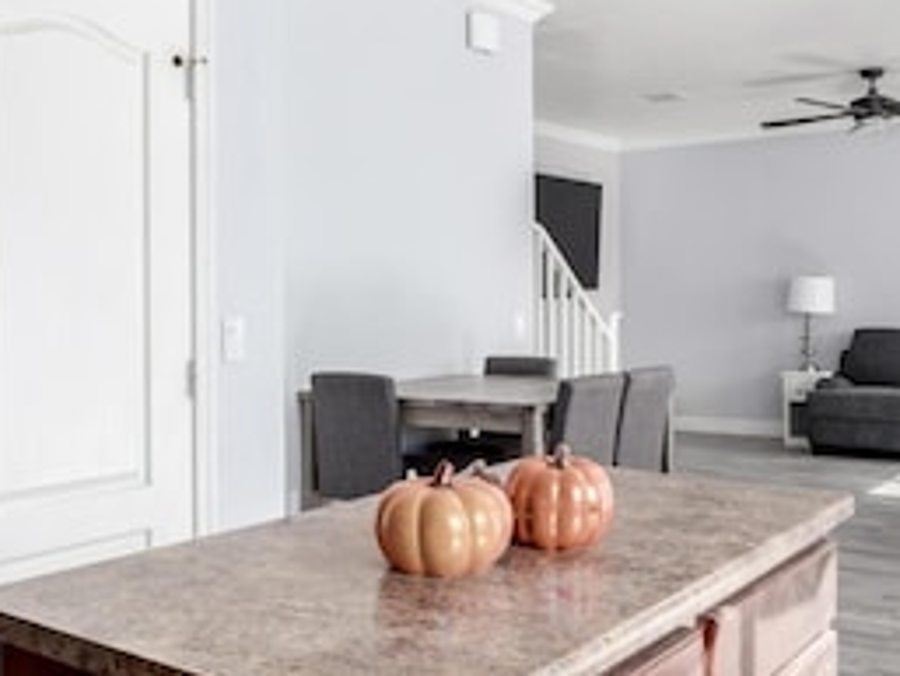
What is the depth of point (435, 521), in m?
1.48
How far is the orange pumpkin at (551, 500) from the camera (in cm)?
161.2
